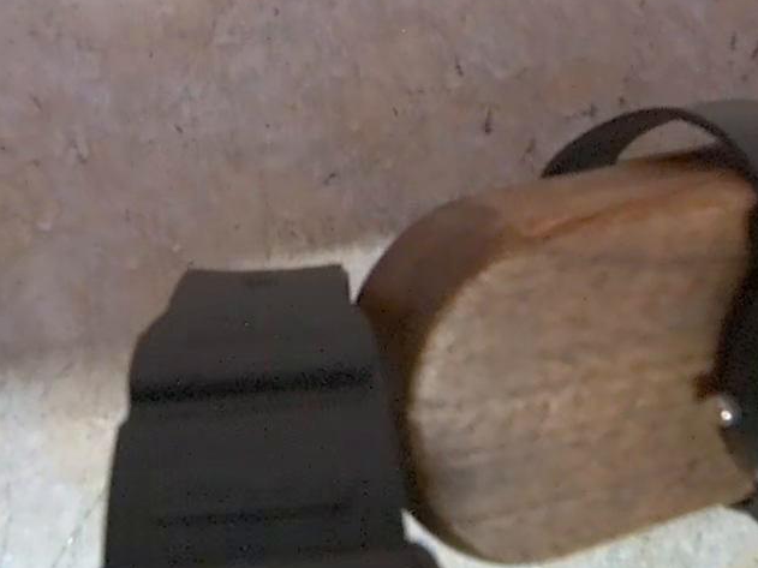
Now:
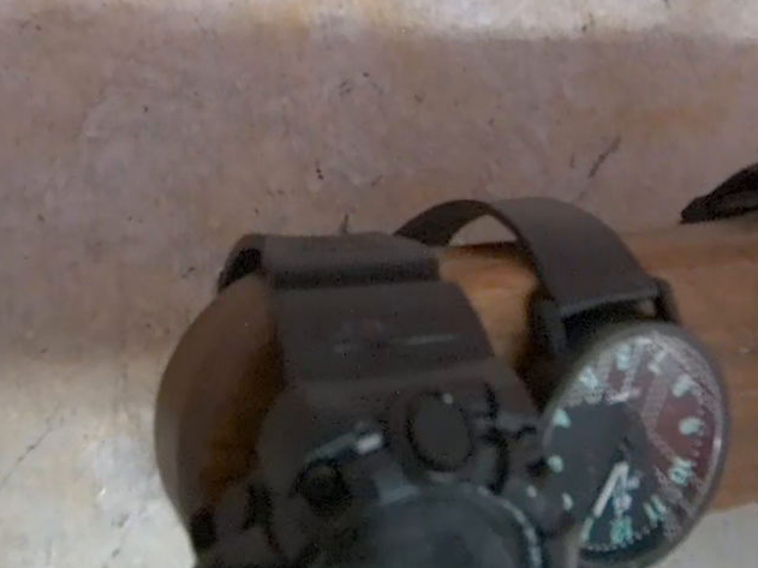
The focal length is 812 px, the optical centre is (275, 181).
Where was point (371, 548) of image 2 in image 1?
moved
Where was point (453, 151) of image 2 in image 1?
[602, 38]
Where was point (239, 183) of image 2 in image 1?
[377, 83]
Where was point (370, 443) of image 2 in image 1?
moved
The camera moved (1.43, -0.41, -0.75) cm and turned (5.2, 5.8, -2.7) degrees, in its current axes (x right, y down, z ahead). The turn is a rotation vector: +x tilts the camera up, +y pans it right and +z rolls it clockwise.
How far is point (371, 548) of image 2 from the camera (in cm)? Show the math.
Same point in image 1: it moved, so can't triangulate
Depth by eye: about 9.6 cm
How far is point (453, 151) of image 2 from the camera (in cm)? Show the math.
Same point in image 1: (602, 38)
Lens distortion: small, but non-square pixels can throw off triangulation
Depth by eye: about 23.4 cm
